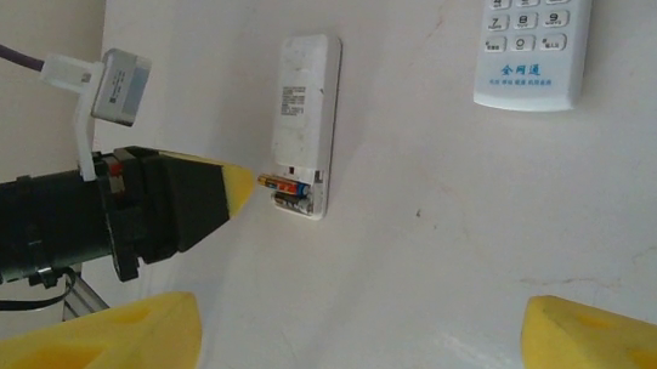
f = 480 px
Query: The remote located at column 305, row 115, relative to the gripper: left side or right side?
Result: Left.
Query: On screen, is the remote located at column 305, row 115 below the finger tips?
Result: No.
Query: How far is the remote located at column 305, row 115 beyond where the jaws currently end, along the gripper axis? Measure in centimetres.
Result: Around 23.5 centimeters.
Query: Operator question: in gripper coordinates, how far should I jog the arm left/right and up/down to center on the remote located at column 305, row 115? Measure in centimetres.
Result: Left: 3.8 centimeters; down: 5.8 centimeters.
